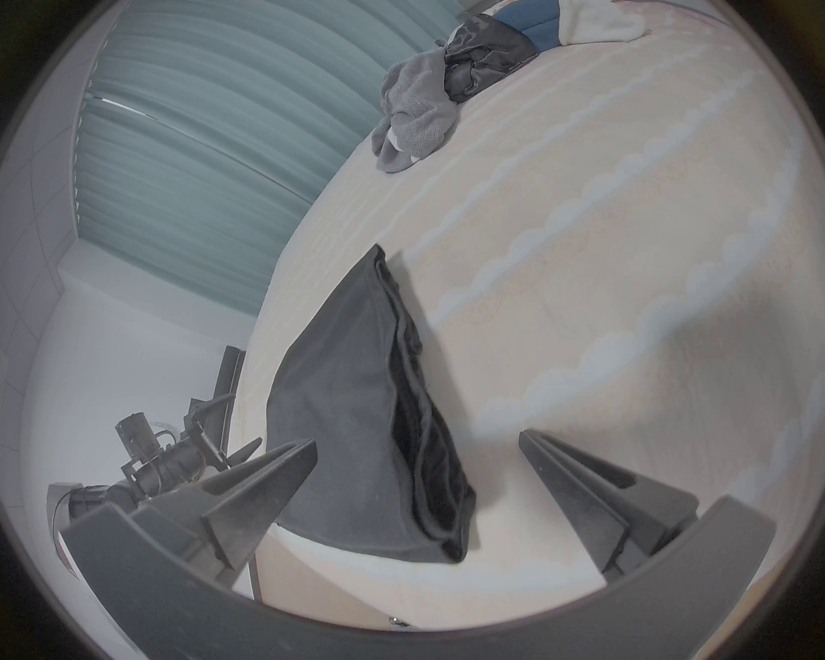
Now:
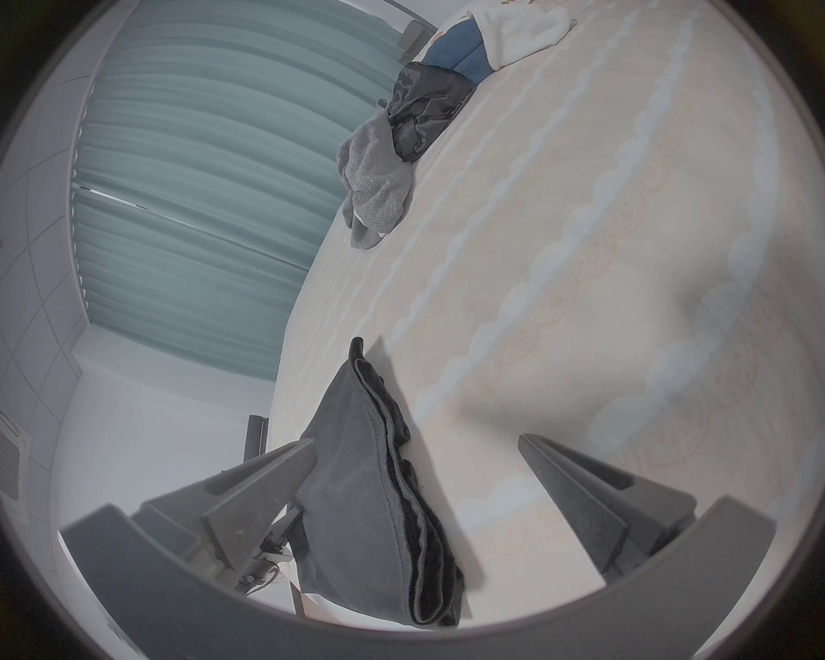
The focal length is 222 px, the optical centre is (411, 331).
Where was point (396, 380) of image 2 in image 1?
[412, 288]
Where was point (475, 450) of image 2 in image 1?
[509, 346]
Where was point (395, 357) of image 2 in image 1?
[415, 265]
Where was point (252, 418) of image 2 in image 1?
[228, 349]
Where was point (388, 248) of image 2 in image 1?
[420, 171]
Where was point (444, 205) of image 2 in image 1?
[494, 136]
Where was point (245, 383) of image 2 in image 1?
[228, 314]
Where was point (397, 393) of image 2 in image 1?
[412, 301]
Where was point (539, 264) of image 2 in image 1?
[590, 187]
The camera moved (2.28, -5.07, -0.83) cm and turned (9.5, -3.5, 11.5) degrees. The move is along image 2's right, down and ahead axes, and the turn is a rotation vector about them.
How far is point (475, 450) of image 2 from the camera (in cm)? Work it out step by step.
Match in image 1: (509, 346)
Lens distortion: too large to triangulate
Estimated depth ≈ 11.0 cm
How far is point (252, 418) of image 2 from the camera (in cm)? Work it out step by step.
Match in image 1: (228, 349)
Lens distortion: too large to triangulate
Estimated depth ≈ 201.1 cm
